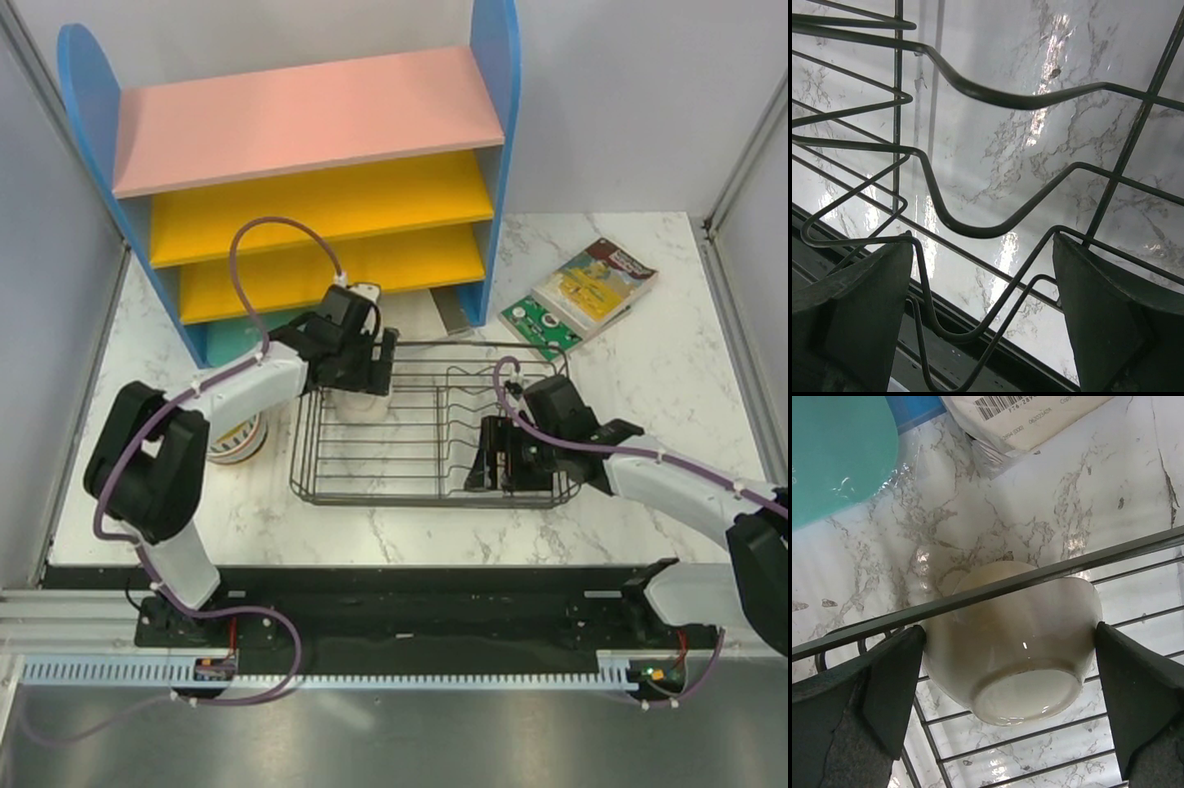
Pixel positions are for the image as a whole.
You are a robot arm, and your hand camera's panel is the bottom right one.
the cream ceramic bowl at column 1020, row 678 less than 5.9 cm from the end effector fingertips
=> yes
